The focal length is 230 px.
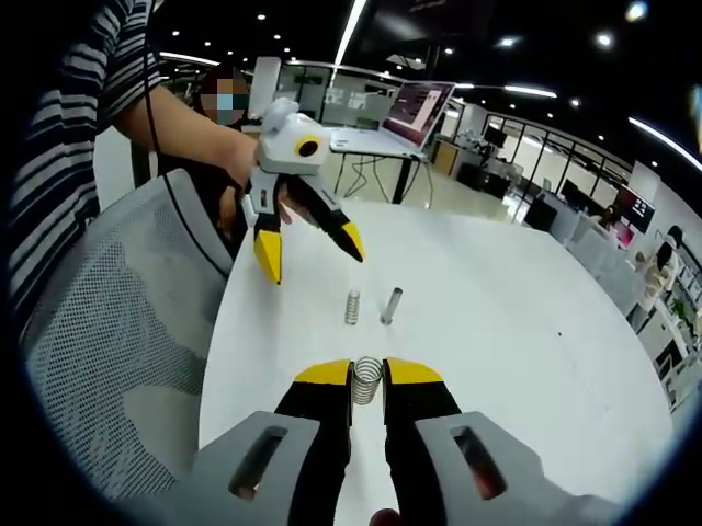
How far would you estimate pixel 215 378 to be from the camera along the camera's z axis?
18.8 centimetres

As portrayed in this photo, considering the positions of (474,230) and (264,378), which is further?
(474,230)

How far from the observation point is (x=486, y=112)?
4665 mm

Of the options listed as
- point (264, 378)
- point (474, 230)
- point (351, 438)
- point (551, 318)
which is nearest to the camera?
point (351, 438)

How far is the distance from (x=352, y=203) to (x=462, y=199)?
351.2 cm

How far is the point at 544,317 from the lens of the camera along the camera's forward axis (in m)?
0.363

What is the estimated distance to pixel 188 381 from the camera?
0.186 meters

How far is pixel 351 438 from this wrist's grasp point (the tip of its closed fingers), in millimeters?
118

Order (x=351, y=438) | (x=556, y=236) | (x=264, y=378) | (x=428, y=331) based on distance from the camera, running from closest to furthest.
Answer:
(x=351, y=438) → (x=264, y=378) → (x=428, y=331) → (x=556, y=236)

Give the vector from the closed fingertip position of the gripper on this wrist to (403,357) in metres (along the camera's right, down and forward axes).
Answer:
(0.048, 0.057, 0.135)

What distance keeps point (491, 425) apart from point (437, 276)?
0.377 m

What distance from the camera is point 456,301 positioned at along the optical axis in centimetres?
36.1

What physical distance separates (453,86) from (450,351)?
2.088ft

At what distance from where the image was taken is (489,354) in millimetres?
278

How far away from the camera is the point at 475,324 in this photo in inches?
12.70

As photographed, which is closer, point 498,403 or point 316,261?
point 498,403

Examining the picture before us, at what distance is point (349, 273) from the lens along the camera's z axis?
372mm

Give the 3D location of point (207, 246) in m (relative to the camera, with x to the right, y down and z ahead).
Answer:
(-0.219, -0.020, 0.283)

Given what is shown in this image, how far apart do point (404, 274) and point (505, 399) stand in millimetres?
263

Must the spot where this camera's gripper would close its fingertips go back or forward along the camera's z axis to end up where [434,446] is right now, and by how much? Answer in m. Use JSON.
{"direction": "back", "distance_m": 0.084}

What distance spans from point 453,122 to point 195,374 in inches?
258.65

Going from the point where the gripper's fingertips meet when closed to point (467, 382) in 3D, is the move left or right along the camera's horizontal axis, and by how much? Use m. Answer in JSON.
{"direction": "right", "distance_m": 0.131}

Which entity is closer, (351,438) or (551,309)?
(351,438)

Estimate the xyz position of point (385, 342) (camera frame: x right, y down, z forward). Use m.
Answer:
(0.032, 0.103, 0.276)

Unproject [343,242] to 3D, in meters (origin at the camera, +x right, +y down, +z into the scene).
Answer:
(-0.018, -0.020, 0.261)

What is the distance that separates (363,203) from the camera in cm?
61.4

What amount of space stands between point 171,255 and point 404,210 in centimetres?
55.9
